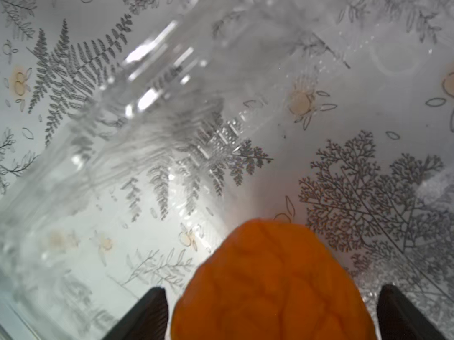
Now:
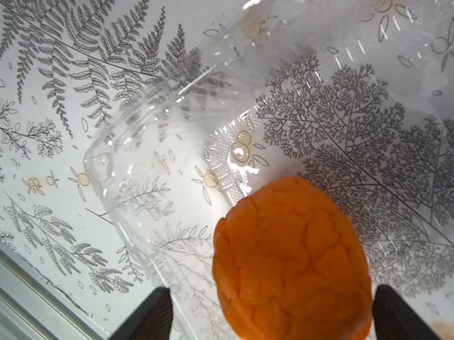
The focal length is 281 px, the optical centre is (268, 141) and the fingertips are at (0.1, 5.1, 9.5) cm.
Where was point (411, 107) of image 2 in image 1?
out of view
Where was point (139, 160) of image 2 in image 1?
[163, 231]
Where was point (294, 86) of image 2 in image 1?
[344, 171]
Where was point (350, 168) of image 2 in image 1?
[408, 271]
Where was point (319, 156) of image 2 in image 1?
[371, 253]
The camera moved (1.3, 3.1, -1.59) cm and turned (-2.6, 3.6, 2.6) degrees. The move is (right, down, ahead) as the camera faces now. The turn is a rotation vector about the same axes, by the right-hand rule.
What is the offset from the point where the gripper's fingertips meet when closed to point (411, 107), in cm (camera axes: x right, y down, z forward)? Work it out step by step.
Match in image 1: out of view, so can't triangulate
Depth by eye: about 13.1 cm
Right of the camera = (x - centre x) * depth / focal length = (411 - 268) * 13.1 / 281 = 6.7 cm
Down from the camera = (y - centre y) * depth / focal length = (107 - 141) * 13.1 / 281 = -1.6 cm
Offset = (right, down, depth) - fingertips = (6.7, -1.6, 13.1) - (0.1, 5.1, 9.5) = (6.6, -6.7, 3.6) cm
Is that point where the fingertips would close? no
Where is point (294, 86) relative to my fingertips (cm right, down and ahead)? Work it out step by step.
Match in image 1: (344, 171)
Lens distortion: small, but non-square pixels can throw off triangulation
Depth by eye: about 14.1 cm
Right of the camera: about 1.3 cm
Down from the camera: about -2.6 cm
Offset = (right, down, depth) - fingertips = (1.3, -2.6, 14.1) - (0.1, 5.1, 9.5) = (1.2, -7.7, 4.6) cm
Is that point where the fingertips would close? no
